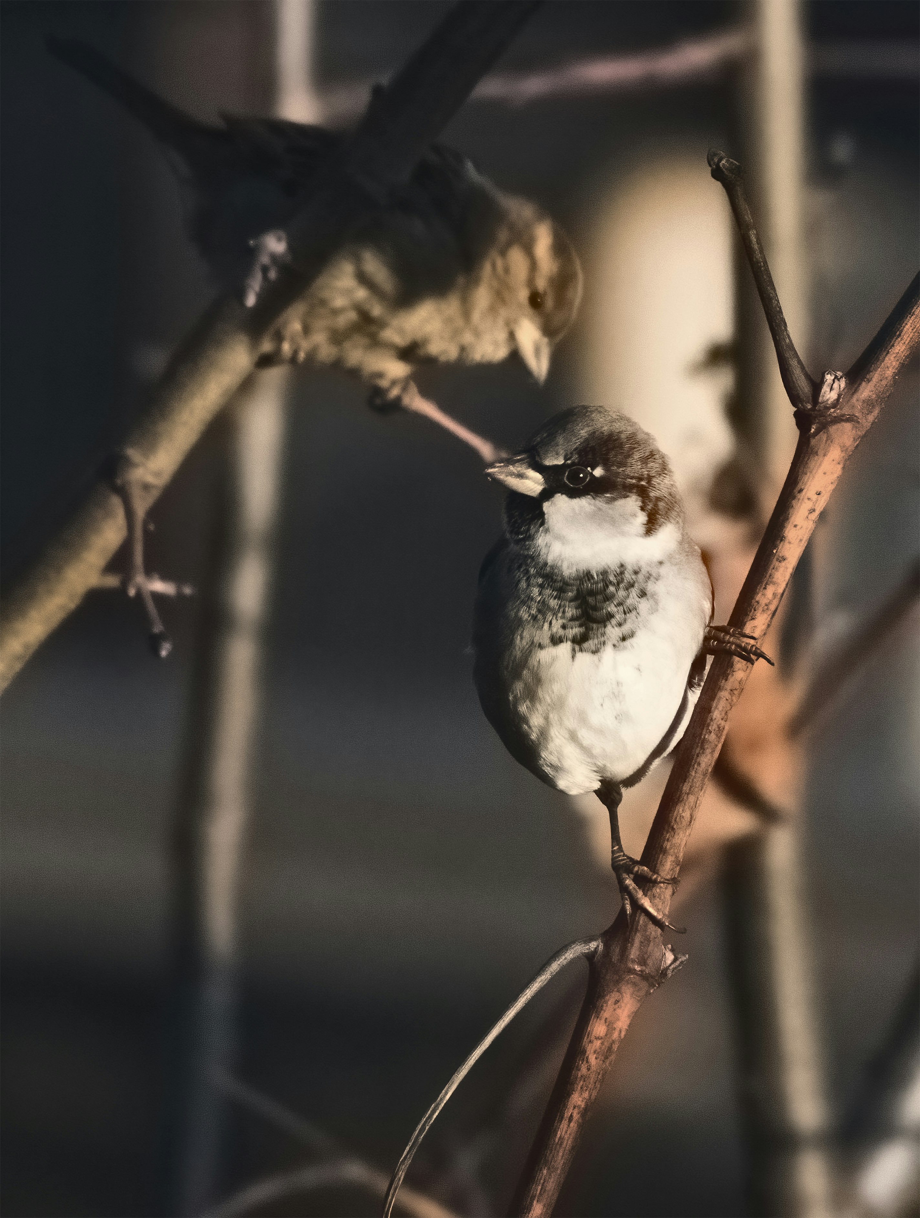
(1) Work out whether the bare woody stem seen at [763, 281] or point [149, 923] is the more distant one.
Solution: From the camera's viewpoint, the farther of the bare woody stem seen at [763, 281] and point [149, 923] is point [149, 923].
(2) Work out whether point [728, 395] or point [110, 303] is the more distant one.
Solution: From the camera's viewpoint, the farther of point [728, 395] and point [110, 303] is point [110, 303].
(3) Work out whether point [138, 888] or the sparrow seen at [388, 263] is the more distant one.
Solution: From the camera's viewpoint, the farther of point [138, 888] and the sparrow seen at [388, 263] is point [138, 888].
